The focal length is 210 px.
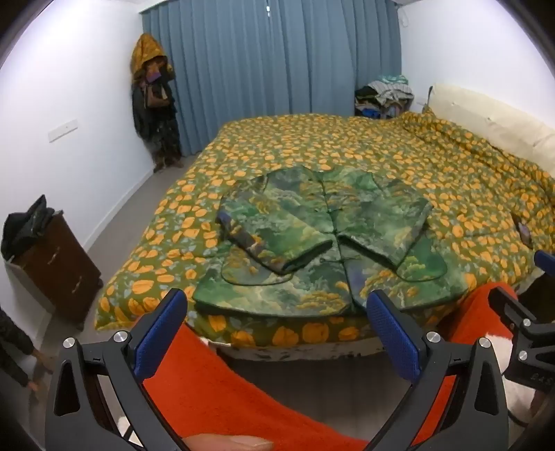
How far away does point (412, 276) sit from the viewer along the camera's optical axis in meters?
0.35

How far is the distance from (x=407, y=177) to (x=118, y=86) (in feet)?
8.64

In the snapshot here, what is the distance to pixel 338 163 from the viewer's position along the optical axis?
0.87m

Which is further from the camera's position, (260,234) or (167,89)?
(167,89)

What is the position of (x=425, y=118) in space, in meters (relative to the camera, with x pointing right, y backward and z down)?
(1.115, -1.143, -0.835)

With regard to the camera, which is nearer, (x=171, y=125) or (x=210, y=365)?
(x=210, y=365)

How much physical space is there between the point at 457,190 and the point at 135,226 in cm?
210.4

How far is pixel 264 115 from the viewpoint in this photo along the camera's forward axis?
2341 mm

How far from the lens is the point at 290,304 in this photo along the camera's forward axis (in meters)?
0.34

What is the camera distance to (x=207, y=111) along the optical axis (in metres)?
2.30

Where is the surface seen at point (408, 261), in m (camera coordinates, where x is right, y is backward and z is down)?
(0.280, -0.388, 0.065)

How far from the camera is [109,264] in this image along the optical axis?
114.0 cm

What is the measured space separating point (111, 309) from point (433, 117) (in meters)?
1.97

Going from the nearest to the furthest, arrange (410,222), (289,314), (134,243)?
1. (289,314)
2. (410,222)
3. (134,243)

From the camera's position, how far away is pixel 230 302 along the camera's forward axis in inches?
13.30

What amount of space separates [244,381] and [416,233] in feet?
1.52

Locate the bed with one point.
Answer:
(347, 146)

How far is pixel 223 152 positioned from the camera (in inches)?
42.82
